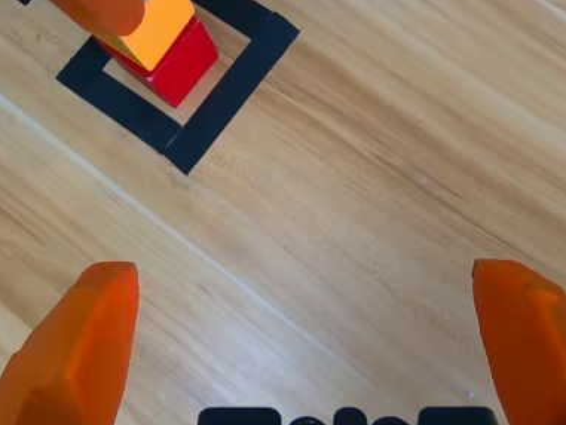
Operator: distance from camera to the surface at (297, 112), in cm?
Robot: 32.1 cm
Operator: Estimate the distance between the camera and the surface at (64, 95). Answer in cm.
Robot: 34.2 cm
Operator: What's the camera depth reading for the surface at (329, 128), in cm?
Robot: 31.7 cm
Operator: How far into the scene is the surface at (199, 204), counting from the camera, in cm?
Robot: 31.8 cm
